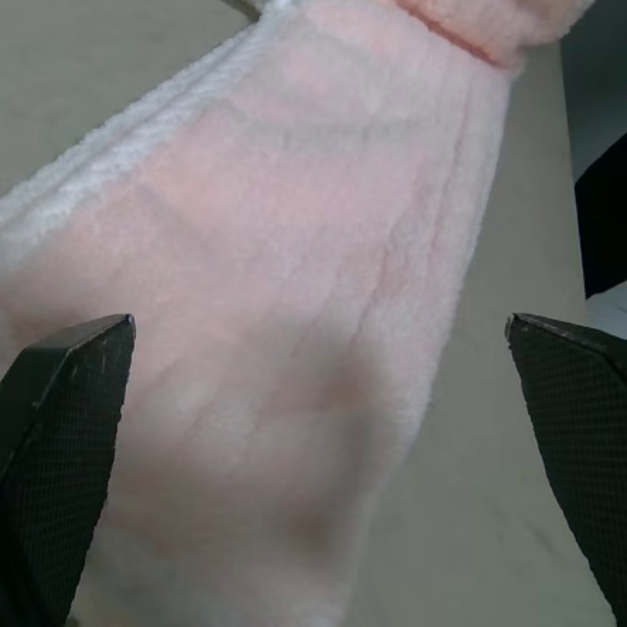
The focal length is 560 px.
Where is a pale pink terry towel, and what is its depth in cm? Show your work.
Position in the image: (278, 210)
Endpoints: (59, 159), (449, 328)
Span in pixels = √((449 - 59)² + (328 - 159)²) = 425 px
True span ≈ 12.3 cm
Depth = focal length × true span / span in pixels = 560 × 12.3 / 425 = 16.2 cm
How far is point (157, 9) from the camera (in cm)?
22.0
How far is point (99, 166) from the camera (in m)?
0.146
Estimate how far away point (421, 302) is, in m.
0.168
